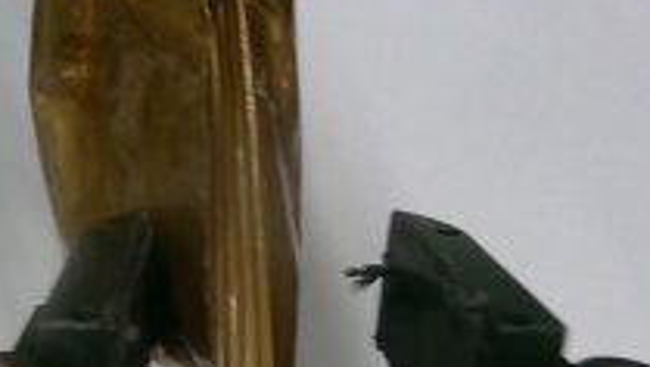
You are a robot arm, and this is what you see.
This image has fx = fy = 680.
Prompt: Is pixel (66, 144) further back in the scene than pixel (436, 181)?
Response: No

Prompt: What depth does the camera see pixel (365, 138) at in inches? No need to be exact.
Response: About 15 inches

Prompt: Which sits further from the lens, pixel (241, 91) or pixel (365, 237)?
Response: Pixel (365, 237)

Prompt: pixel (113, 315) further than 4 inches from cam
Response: No

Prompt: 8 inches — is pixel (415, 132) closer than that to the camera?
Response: No

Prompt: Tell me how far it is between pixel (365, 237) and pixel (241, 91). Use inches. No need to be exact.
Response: About 10 inches

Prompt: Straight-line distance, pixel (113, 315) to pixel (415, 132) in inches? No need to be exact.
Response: About 13 inches

